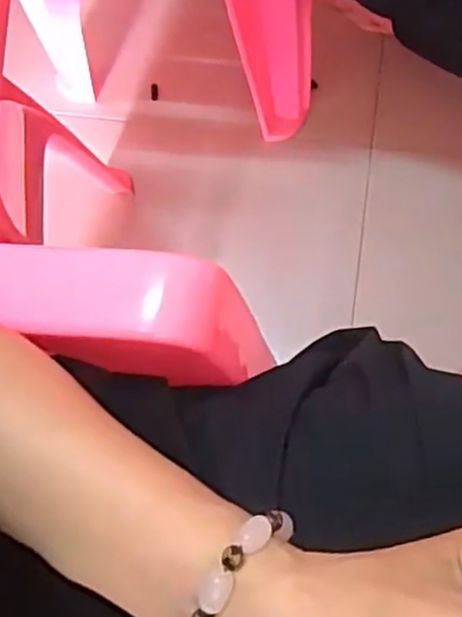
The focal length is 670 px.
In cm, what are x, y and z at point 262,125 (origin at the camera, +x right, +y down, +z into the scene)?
(4.1, -25.2, 90.4)

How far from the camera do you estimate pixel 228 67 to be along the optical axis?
951mm

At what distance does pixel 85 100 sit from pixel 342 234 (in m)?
0.402

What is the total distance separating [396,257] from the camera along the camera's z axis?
35.07 inches

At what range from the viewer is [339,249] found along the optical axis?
0.912m

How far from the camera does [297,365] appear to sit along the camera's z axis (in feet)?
1.519

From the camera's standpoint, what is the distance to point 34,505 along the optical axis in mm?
318

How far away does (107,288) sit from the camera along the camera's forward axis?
378 mm

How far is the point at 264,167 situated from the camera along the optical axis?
91.6cm

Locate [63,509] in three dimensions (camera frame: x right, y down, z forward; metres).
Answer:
(-0.063, 0.075, 0.312)

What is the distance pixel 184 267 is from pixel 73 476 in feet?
0.372

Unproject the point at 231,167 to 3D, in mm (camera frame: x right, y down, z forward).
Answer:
(1, -197, 925)

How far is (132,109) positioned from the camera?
940 mm

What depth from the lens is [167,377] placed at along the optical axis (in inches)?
17.57
